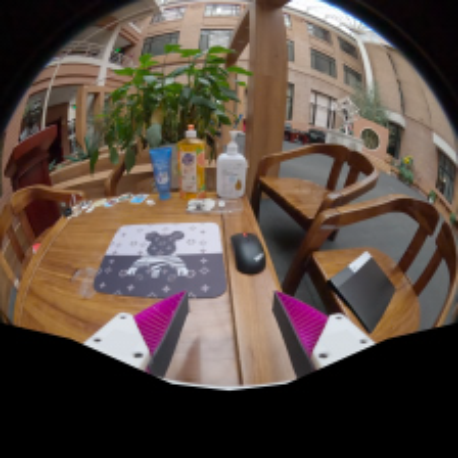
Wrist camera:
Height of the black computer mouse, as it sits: 3.0 centimeters
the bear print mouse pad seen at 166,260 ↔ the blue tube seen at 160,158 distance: 30.7 centimeters
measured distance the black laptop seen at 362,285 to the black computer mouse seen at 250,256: 44.0 centimeters
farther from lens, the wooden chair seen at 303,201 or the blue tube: the wooden chair
